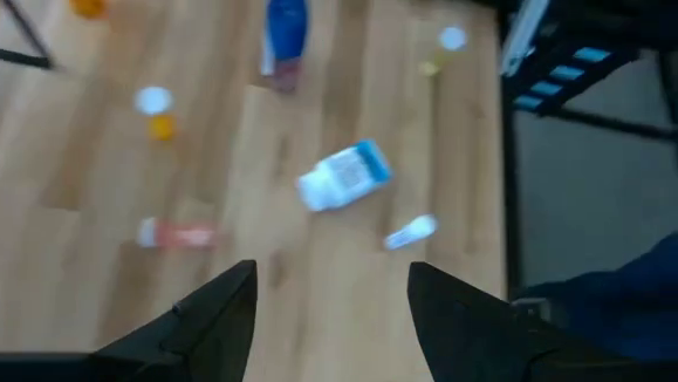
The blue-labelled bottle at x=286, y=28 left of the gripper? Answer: Yes
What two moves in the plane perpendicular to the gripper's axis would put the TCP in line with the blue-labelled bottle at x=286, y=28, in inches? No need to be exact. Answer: left 1 / up 4
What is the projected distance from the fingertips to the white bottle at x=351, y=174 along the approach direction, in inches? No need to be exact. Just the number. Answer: 11
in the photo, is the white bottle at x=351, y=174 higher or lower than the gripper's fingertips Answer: Higher
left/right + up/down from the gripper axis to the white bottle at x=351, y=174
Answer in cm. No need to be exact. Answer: right 3 / down 4
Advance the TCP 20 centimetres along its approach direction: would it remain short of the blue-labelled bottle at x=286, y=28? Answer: Yes
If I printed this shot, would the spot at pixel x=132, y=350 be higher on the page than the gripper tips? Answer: No
